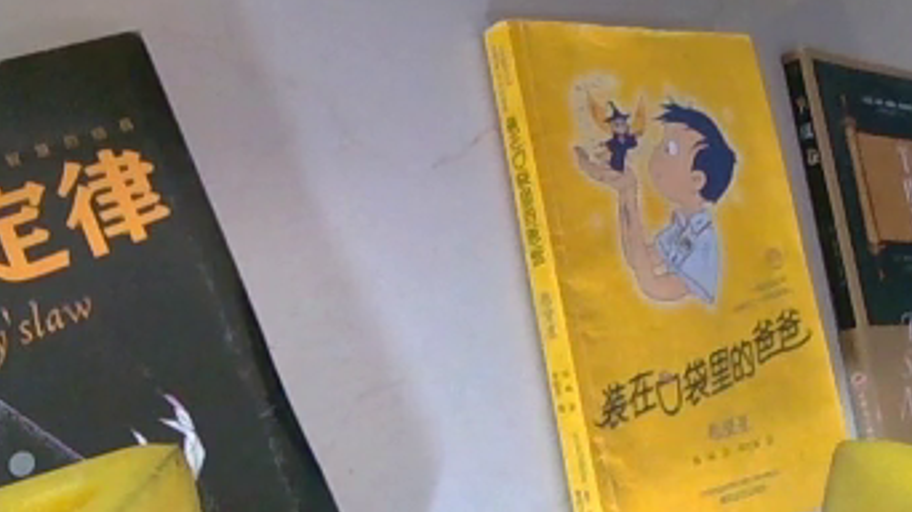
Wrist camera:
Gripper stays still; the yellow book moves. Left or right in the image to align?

left

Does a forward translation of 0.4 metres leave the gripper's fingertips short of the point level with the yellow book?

no

